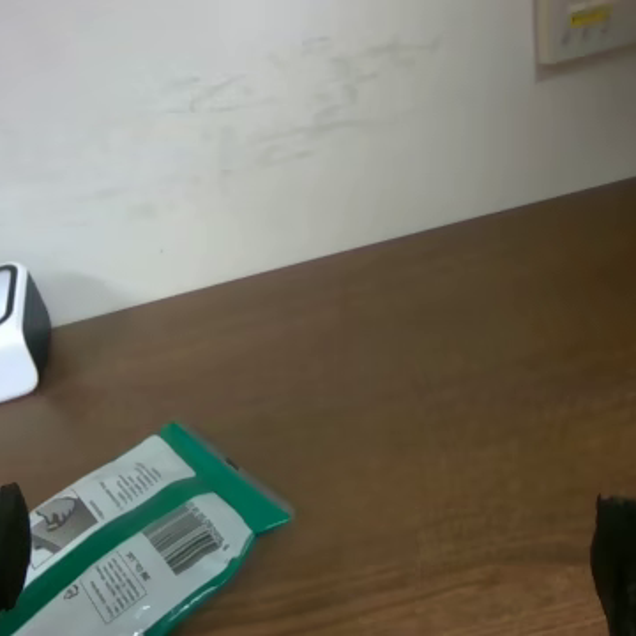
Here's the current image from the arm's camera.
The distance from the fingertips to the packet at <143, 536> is 25 centimetres.
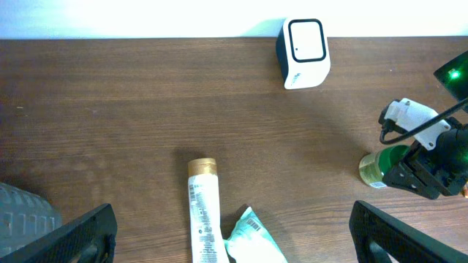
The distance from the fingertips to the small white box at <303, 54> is 43 centimetres.
